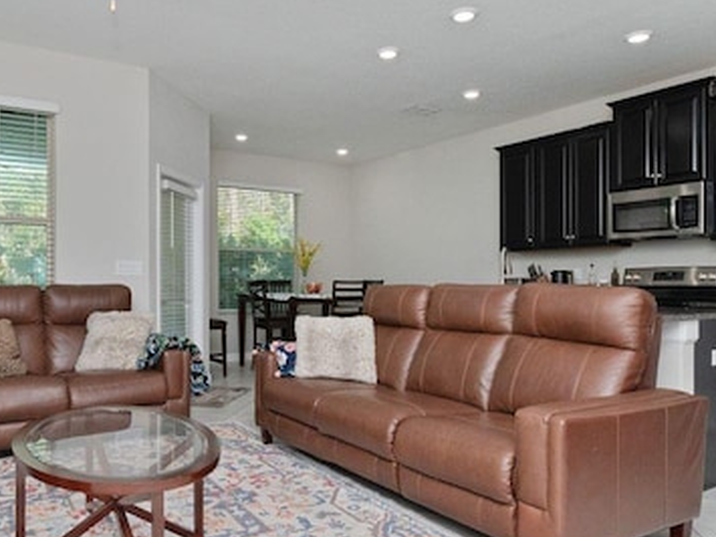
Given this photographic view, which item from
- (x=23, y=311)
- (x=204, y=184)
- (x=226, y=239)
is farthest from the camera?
(x=226, y=239)

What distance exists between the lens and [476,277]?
21.2 ft

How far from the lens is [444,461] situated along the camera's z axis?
7.37ft

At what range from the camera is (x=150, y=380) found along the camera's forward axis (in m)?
3.37

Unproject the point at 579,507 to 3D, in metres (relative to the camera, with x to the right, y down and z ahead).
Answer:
(0.69, 0.76, 1.94)

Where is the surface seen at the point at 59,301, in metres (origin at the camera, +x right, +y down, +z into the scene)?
(-2.04, 0.23, 3.71)

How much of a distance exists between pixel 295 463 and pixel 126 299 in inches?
70.2

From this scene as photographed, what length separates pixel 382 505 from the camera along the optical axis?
258 centimetres

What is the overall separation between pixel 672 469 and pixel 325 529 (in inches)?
50.8

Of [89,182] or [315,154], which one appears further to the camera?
[315,154]

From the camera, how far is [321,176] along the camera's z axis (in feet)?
26.1

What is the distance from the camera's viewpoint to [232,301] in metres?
7.13

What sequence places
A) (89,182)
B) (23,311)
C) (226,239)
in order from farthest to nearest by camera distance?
(226,239) > (89,182) > (23,311)

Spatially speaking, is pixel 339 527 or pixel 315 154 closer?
pixel 339 527

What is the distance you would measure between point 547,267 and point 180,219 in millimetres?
3566

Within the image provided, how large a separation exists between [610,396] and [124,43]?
3684 millimetres

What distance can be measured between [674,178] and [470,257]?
2224 millimetres

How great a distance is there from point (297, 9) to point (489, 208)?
3.43 meters

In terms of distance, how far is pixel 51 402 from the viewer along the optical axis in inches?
118

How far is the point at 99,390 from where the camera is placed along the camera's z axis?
125 inches

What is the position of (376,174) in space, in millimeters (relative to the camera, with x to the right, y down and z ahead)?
(191, -1229, 7797)

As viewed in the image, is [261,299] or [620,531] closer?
[620,531]

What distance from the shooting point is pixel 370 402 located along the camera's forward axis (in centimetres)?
272
